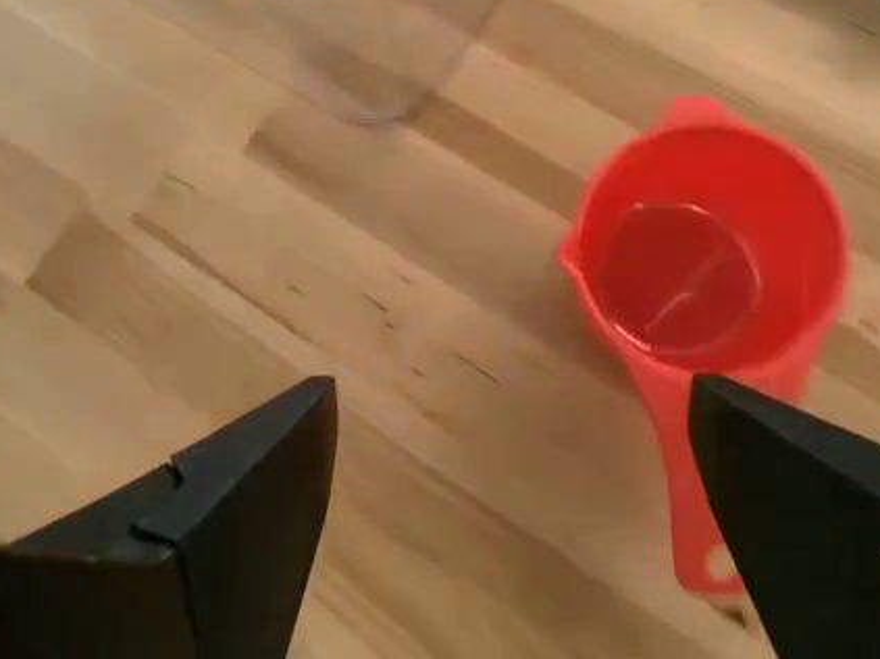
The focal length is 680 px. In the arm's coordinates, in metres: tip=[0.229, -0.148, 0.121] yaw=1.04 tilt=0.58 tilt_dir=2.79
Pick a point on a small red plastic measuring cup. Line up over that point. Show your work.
Small red plastic measuring cup: pixel (708, 271)
Going straight down, the gripper lands at: (528, 418)
Error right in the image ≈ 0.066 m
Error up in the image ≈ 0.053 m
Image right, in the arm's axes = (cos(yaw), sin(yaw)) = (cos(1.04), sin(1.04)) = (0.506, 0.862)
Image up, in the arm's axes = (-sin(yaw), cos(yaw)) = (-0.862, 0.506)
Move = error right * image right + error up * image up = 0.066 * (0.506, 0.862) + 0.053 * (-0.862, 0.506) = (-0.012, 0.084) m
New position = tip + move = (0.229, -0.148) + (-0.012, 0.084) = (0.217, -0.064) m
Distance to move = sqrt((-0.012)^2 + 0.084^2) = 0.085 m
Lined up before moving (within 0.02 m)? 0.085 >= 0.02, so no
